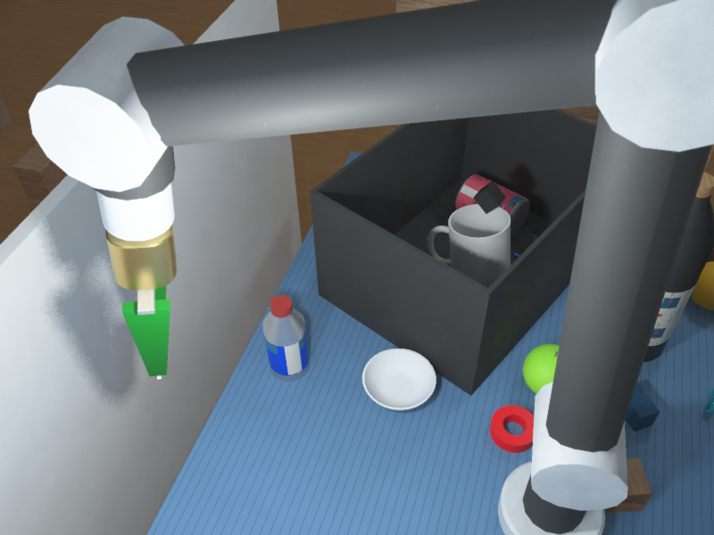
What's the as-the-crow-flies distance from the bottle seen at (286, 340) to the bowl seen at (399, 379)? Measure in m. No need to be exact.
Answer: 0.18 m.
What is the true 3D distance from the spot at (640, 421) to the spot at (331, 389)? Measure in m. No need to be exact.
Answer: 0.43 m.
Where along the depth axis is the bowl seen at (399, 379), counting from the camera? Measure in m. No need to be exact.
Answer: 1.01 m.
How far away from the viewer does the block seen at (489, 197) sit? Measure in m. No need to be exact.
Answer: 1.02 m.
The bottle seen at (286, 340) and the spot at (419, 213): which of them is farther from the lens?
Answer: The spot at (419, 213).
